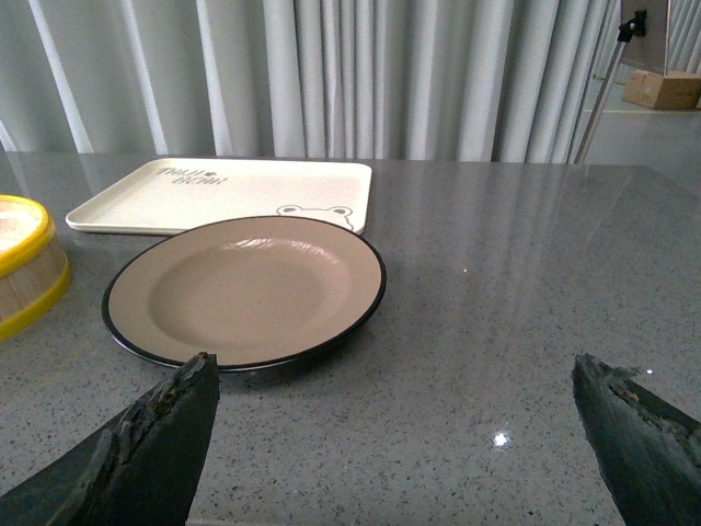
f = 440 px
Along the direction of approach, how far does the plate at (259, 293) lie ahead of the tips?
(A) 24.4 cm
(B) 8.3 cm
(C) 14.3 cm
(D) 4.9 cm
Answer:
A
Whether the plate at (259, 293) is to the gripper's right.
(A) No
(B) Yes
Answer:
A
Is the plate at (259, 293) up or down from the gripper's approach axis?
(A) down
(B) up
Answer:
A
